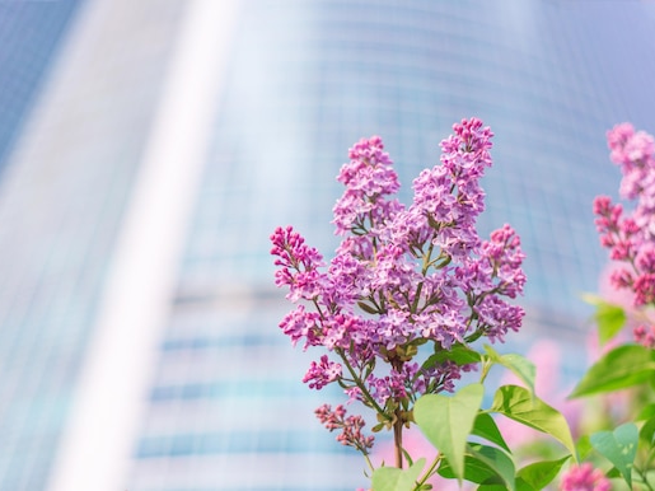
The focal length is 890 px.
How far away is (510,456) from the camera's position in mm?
1384

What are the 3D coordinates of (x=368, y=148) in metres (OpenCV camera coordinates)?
(0.07, -0.16, 1.49)

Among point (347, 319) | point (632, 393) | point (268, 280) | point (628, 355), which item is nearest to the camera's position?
point (347, 319)

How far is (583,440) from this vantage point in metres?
1.78

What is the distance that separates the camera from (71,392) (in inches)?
1773

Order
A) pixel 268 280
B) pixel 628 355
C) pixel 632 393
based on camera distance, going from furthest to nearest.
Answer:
pixel 268 280, pixel 632 393, pixel 628 355

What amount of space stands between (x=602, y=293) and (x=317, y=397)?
36582 mm

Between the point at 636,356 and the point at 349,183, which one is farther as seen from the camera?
the point at 636,356

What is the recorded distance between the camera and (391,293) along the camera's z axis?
135 centimetres

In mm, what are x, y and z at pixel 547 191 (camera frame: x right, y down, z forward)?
(14351, -3525, 58061)

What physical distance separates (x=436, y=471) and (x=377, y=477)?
174 millimetres

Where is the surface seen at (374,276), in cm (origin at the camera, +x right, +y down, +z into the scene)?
(7, 5, 133)

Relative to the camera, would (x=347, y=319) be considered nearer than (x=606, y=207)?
Yes

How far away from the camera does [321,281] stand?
1.34 meters

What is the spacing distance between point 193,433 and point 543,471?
4283cm

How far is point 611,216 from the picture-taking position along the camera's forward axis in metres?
1.99

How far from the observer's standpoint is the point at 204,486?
41.2m

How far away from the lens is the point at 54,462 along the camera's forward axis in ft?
138

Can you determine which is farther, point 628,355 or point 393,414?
point 628,355

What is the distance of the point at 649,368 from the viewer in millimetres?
1903

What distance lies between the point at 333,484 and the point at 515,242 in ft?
131

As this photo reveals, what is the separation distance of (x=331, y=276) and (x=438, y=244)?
0.56 feet

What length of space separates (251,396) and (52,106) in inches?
1695
